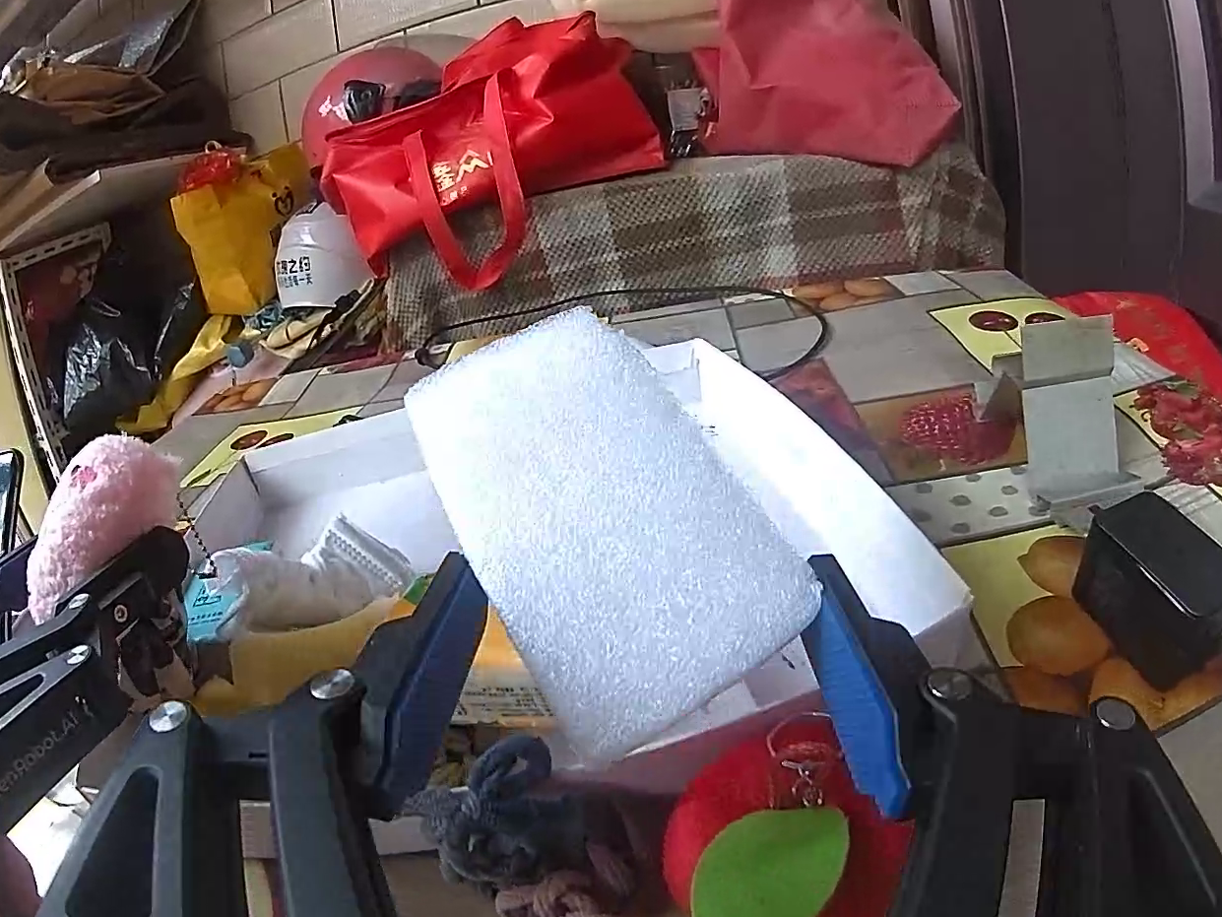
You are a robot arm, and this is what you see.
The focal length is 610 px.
Operator: Hey, how wide's the white foam block at (610, 528)? [millimetres]
Robot: 51mm.
Operator: I want to know how far the red felt apple at (787, 853) is from the camera. [millimetres]
Robot: 88mm.
Operator: What is the direct line distance between the white foam block at (610, 528) and the red felt apple at (787, 853)? [millimetres]
Robot: 72mm.
